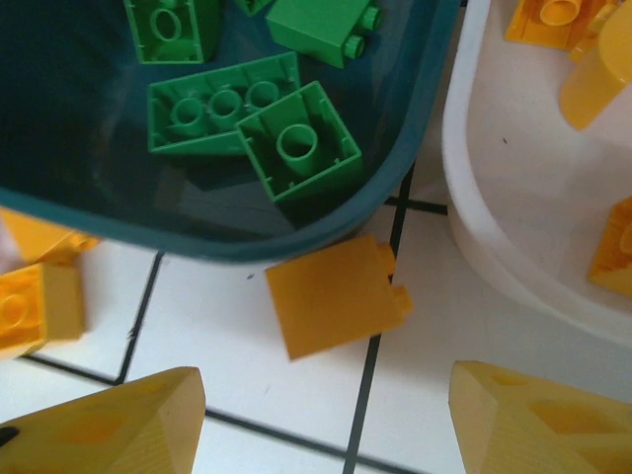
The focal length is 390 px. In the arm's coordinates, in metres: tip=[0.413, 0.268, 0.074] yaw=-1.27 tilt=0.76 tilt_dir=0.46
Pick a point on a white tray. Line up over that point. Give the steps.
White tray: at (474, 207)
Going straight down, the gripper lands at: (347, 373)
Offset right in the image ≈ 0.037 m
Offset up in the image ≈ 0.039 m
Image right, in the arm's axes = (cos(yaw), sin(yaw)) = (cos(-1.27), sin(-1.27)) = (0.296, -0.955)
Image up, in the arm's axes = (-sin(yaw), cos(yaw)) = (0.955, 0.296)
Move = offset right × image right + offset up × image up = 0.037 × (0.296, -0.955) + 0.039 × (0.955, 0.296) = (0.048, -0.024) m
New position = tip + move = (0.413, 0.268) + (0.048, -0.024) = (0.461, 0.244) m
Length of the move = √(0.048² + (-0.024)²) = 0.054 m
Lined up before moving (within 0.02 m)? 0.054 ≥ 0.02, so no
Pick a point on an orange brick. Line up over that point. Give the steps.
Orange brick: at (335, 294)
Going straight down, the gripper lands at: (347, 373)
Offset right in the image ≈ 0.000 m
Offset up in the image ≈ 0.025 m
Image right, in the arm's axes = (cos(yaw), sin(yaw)) = (cos(-1.27), sin(-1.27)) = (0.296, -0.955)
Image up, in the arm's axes = (-sin(yaw), cos(yaw)) = (0.955, 0.296)
Move = offset right × image right + offset up × image up = 0.000 × (0.296, -0.955) + 0.025 × (0.955, 0.296) = (0.024, 0.007) m
New position = tip + move = (0.413, 0.268) + (0.024, 0.007) = (0.437, 0.275) m
Length of the move = √(0.024² + 0.007²) = 0.025 m
Lined up before moving (within 0.02 m)? 0.025 ≥ 0.02, so no
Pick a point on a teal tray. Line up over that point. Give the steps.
Teal tray: at (248, 248)
Going straight down, the gripper lands at: (347, 373)
Offset right in the image ≈ -0.017 m
Offset up in the image ≈ 0.033 m
Image right, in the arm's axes = (cos(yaw), sin(yaw)) = (cos(-1.27), sin(-1.27)) = (0.296, -0.955)
Image up, in the arm's axes = (-sin(yaw), cos(yaw)) = (0.955, 0.296)
Move = offset right × image right + offset up × image up = -0.017 × (0.296, -0.955) + 0.033 × (0.955, 0.296) = (0.026, 0.026) m
New position = tip + move = (0.413, 0.268) + (0.026, 0.026) = (0.439, 0.294) m
Length of the move = √(0.026² + 0.026²) = 0.037 m
Lined up before moving (within 0.02 m)? 0.037 ≥ 0.02, so no
